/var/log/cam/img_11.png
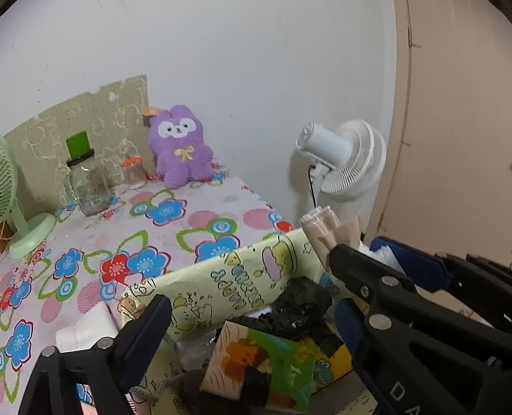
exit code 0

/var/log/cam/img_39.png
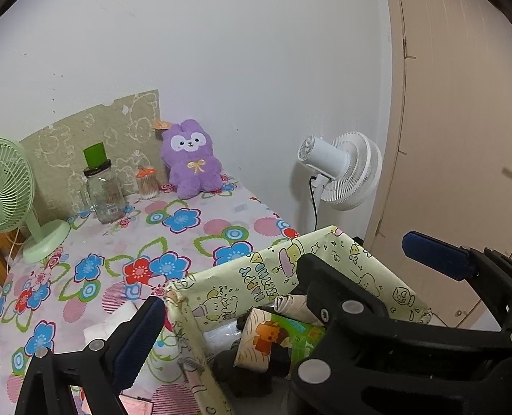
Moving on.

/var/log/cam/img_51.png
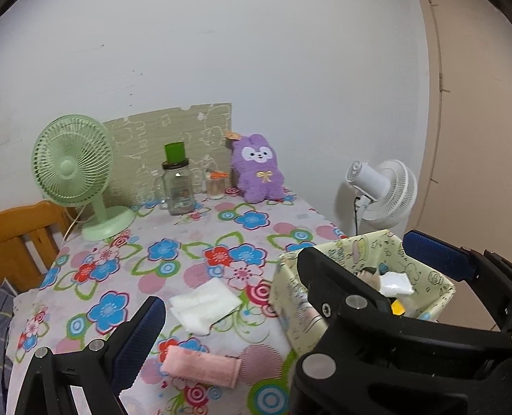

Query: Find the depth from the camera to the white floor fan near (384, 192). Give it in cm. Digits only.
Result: 73.0
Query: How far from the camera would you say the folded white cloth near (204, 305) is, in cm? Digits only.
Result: 27.2
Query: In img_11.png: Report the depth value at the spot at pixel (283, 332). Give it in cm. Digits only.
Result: 15.4
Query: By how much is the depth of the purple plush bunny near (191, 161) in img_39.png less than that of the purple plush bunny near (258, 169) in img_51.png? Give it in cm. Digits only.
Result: 10.0
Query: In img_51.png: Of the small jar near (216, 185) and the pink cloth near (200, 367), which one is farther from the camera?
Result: small jar
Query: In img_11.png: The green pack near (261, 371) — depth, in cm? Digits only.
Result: 11.2
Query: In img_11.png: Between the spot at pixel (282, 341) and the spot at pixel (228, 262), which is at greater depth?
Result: spot at pixel (228, 262)
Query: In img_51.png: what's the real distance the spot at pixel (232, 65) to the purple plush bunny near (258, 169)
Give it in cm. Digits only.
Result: 34.5
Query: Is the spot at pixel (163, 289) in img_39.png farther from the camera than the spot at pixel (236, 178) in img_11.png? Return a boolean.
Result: False
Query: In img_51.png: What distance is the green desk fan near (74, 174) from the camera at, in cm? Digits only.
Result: 35.4
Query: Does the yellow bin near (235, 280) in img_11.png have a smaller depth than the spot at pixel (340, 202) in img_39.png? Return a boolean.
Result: True
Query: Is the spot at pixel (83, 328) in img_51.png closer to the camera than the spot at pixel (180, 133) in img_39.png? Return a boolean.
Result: True
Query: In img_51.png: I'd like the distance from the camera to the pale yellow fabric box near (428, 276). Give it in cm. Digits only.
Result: 22.4
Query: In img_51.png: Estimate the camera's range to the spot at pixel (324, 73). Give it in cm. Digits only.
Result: 68.2
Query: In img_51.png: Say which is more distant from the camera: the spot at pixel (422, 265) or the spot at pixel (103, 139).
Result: spot at pixel (103, 139)
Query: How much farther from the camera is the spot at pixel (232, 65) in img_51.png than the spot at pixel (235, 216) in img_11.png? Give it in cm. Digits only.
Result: 20.3
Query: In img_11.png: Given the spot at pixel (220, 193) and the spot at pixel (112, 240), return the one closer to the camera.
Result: spot at pixel (112, 240)
